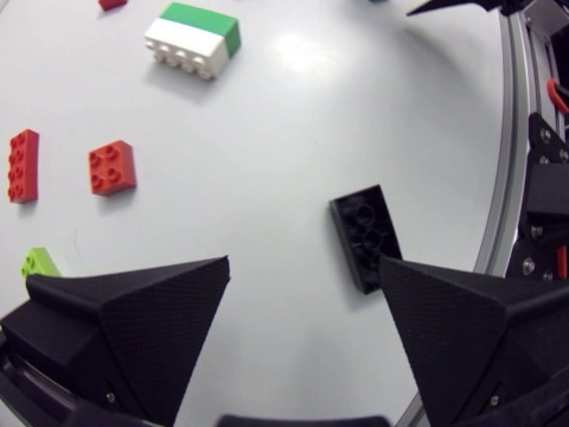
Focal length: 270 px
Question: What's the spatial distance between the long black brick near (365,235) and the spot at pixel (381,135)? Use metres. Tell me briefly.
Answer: Estimated: 0.077 meters.

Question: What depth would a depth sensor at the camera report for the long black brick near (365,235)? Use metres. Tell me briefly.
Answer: Its depth is about 0.162 meters.

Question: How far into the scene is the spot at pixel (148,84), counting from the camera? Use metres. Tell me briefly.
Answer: The spot at pixel (148,84) sits about 0.177 meters away.

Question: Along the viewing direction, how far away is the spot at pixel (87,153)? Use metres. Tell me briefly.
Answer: The camera is 0.173 meters from the spot at pixel (87,153).

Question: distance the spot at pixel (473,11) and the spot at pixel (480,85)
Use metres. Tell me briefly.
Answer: I'd say 0.128 meters.

